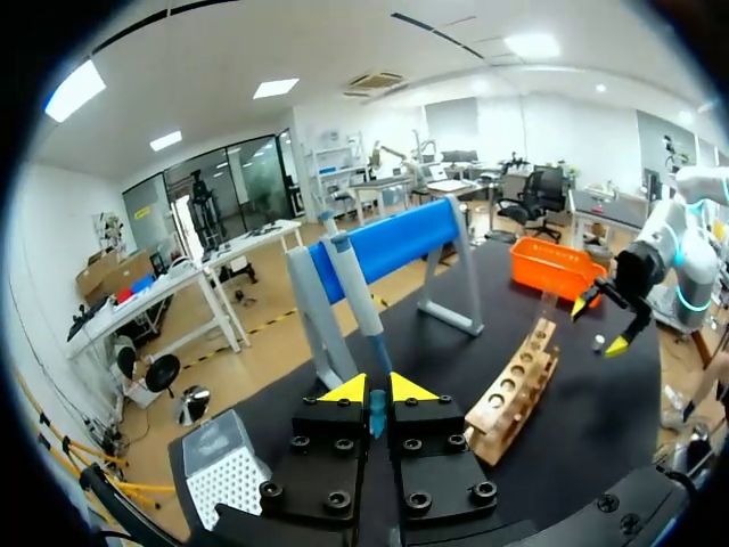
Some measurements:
[request] Depth of the spot at pixel (514, 138) from the viewer? Reply in plain English.
[reply] Its depth is about 3.84 m.
[request] The spot at pixel (543, 180) or the spot at pixel (562, 248), farther from camera? Reply in plain English.
[reply] Farther: the spot at pixel (543, 180)
[request] the spot at pixel (283, 196) further from lens than the blue crossbar
Write 1 for yes and 0 for no. Not visible? Then just say "missing".
[reply] 1.
